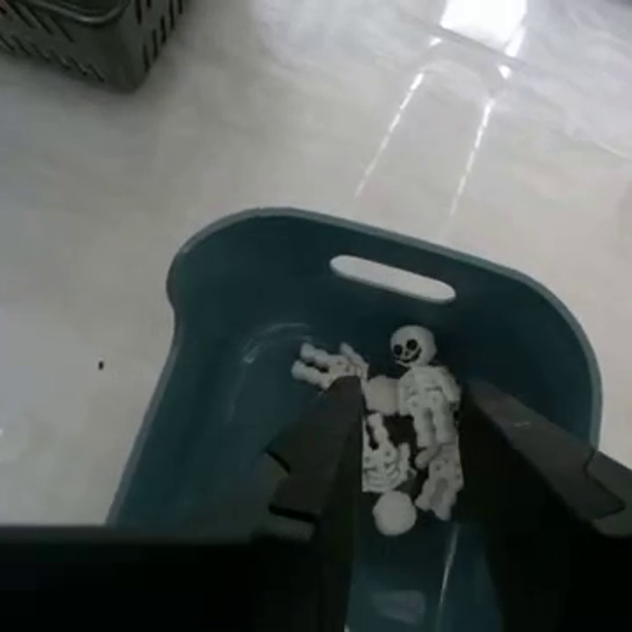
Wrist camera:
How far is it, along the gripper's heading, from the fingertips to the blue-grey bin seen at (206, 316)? Projected onto the approach axis, the distance from the fingertips to the blue-grey bin seen at (206, 316) comes to 0.047 meters.
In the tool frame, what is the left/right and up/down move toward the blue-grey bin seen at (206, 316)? Along its own axes, the gripper should go toward the blue-grey bin seen at (206, 316) by 0.054 meters to the left and 0.001 meters up.
